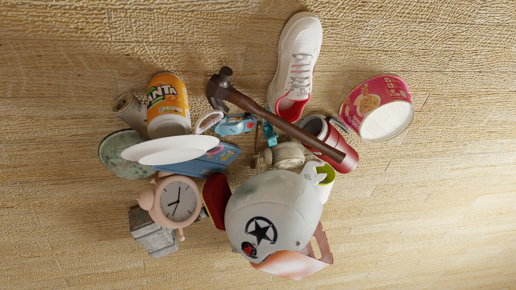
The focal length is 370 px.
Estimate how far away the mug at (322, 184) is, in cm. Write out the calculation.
Edge pixels: (307, 161), (325, 202)
Physical span parallel to the image plane ≈ 12.9 cm
Apparent span = sqrt((325 - 307)^2 + (202 - 161)^2) = 45 px
Depth = focal length * physical span / apparent span = 370 * 12.9 / 45 = 106.1 cm
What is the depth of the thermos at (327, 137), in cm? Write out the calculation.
Edge pixels: (302, 120), (359, 161)
Physical span parallel to the image plane ≈ 17.9 cm
Apparent span = sqrt((359 - 302)^2 + (161 - 120)^2) = 70 px
Depth = focal length * physical span / apparent span = 370 * 17.9 / 70 = 94.6 cm
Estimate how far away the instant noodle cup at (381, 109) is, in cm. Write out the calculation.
Edge pixels: (338, 111), (414, 111)
Physical span parallel to the image plane ≈ 18.5 cm
Apparent span = 414 - 338 = 76 px
Depth = focal length * physical span / apparent span = 370 * 18.5 / 76 = 90.1 cm
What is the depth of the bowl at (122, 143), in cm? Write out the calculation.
Edge pixels: (115, 131), (133, 180)
Physical span parallel to the image plane ≈ 12.2 cm
Apparent span = sqrt((133 - 115)^2 + (180 - 131)^2) = 52 px
Depth = focal length * physical span / apparent span = 370 * 12.2 / 52 = 86.8 cm
